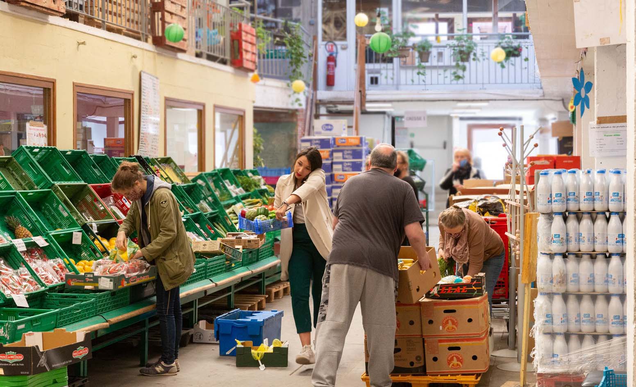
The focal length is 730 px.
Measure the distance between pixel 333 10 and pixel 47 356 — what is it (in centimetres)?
1851

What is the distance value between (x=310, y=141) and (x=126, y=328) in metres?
5.99

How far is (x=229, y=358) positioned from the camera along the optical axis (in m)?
6.70

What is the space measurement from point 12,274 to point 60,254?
1.81 ft

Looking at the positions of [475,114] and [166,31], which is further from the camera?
[475,114]

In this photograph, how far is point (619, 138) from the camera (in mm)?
6035

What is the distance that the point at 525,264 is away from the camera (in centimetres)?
539

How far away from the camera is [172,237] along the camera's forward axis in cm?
581

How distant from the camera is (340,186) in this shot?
467 inches

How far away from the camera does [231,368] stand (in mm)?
6328

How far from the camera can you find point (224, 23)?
1262 centimetres

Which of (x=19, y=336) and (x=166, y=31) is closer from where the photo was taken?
(x=19, y=336)

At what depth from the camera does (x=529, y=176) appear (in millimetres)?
9773

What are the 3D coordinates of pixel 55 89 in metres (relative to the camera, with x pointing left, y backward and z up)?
(2.84, -7.83, 1.12)

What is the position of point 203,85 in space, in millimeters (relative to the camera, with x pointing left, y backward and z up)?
(1827, -11570, 1716)

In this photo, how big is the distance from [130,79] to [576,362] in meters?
6.62

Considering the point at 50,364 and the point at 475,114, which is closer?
the point at 50,364

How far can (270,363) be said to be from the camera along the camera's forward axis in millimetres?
6383

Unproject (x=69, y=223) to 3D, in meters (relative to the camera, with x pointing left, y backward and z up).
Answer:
(2.22, -6.48, -0.27)

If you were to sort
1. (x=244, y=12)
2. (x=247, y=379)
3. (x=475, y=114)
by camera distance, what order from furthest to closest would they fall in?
1. (x=475, y=114)
2. (x=244, y=12)
3. (x=247, y=379)

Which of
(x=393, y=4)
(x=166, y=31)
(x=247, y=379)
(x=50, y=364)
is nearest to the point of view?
(x=50, y=364)

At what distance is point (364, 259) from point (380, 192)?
49cm

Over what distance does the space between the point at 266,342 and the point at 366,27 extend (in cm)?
1678
